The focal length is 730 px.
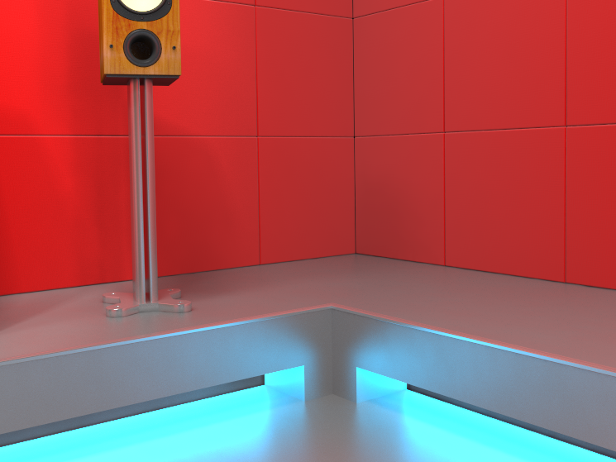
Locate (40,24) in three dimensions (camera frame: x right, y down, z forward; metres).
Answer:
(-0.85, -0.66, 2.27)

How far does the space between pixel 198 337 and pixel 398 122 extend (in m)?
1.45

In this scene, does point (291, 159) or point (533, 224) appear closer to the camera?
point (533, 224)

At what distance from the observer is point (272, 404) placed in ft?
6.57

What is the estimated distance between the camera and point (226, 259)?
2.77 meters

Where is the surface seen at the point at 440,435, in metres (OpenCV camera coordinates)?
(0.31, 0.48, 1.78)

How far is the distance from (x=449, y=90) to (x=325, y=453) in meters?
1.52

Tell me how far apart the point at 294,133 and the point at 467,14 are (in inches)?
31.3

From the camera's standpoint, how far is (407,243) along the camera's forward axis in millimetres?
2926

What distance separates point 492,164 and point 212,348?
4.16ft

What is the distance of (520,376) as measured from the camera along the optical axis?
62.4 inches

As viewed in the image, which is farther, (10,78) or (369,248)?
(369,248)

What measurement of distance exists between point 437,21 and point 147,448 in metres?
1.84

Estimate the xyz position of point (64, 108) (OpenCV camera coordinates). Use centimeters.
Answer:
(-79, -40, 234)

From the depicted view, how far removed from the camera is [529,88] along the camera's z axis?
2433 millimetres

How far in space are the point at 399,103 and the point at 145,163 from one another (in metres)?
1.25

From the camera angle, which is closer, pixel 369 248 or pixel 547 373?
pixel 547 373

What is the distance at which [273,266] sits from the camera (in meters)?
2.83

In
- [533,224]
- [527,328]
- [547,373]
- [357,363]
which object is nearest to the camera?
[547,373]

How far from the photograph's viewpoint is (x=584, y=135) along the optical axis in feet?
7.52

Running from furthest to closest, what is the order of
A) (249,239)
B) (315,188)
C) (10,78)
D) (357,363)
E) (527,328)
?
(315,188), (249,239), (10,78), (357,363), (527,328)

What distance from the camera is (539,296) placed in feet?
7.14

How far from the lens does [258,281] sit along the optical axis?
8.16 ft
